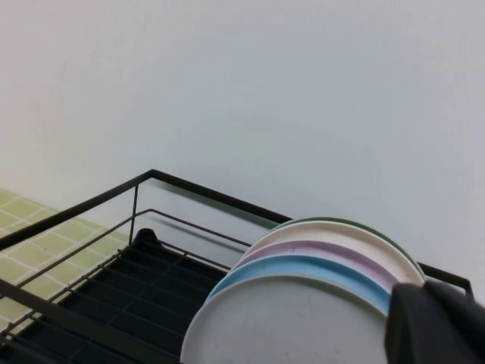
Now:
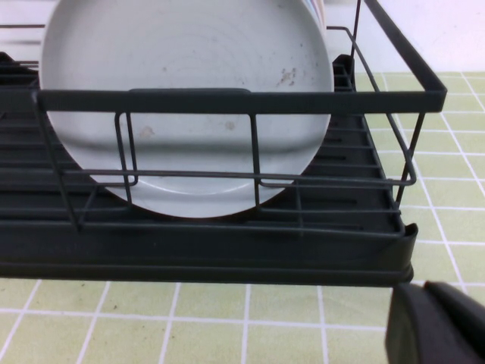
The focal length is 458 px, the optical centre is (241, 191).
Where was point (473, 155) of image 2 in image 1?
out of view
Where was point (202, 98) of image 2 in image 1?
out of view
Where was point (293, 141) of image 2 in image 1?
out of view
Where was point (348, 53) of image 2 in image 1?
hidden
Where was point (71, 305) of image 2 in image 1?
out of view
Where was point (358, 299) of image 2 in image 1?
out of view
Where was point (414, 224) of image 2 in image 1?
out of view
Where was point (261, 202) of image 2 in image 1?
out of view
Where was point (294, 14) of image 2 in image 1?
hidden
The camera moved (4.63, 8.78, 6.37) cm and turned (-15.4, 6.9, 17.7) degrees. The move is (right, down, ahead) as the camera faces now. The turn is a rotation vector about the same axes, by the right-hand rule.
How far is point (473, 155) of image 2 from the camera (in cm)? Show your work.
Match in image 1: out of view, so can't triangulate
Depth by eye: about 40.0 cm
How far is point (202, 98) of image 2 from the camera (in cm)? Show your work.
Match in image 1: out of view, so can't triangulate
Depth by eye: about 22.5 cm
